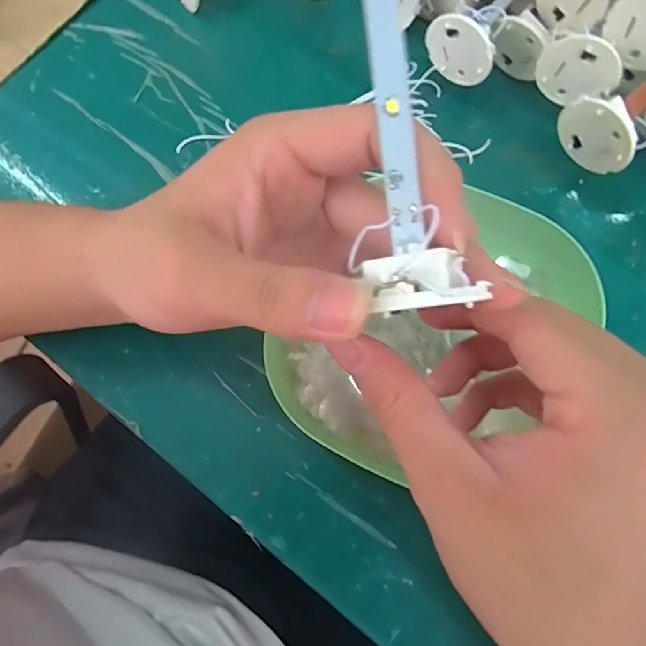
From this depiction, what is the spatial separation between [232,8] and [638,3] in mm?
232

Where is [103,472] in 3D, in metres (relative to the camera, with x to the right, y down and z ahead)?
(-0.196, 0.133, 0.419)

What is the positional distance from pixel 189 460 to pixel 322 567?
81mm

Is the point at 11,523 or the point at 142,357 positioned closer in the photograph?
the point at 142,357

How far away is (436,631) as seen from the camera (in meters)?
0.21

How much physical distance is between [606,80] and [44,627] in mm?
446

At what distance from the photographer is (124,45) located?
0.30 m

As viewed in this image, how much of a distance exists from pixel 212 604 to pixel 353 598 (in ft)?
0.61

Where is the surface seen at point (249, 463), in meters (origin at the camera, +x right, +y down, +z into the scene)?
(-0.036, 0.069, 0.232)

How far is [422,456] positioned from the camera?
0.14m

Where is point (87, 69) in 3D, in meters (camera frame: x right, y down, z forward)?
(-0.150, -0.162, 0.301)

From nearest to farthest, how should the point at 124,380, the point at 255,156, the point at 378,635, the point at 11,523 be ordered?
the point at 255,156 < the point at 378,635 < the point at 124,380 < the point at 11,523

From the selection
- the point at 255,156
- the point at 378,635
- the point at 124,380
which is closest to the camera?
the point at 255,156

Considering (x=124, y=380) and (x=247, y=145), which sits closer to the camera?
(x=247, y=145)

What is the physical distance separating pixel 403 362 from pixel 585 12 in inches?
8.78

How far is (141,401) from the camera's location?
0.24 m

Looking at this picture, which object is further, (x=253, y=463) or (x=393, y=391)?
(x=253, y=463)

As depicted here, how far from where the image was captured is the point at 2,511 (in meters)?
0.50

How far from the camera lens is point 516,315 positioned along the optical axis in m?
0.14

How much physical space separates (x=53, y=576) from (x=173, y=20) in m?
0.40

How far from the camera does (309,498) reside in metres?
0.23

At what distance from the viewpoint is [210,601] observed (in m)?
0.35

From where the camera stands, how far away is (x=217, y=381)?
0.802ft
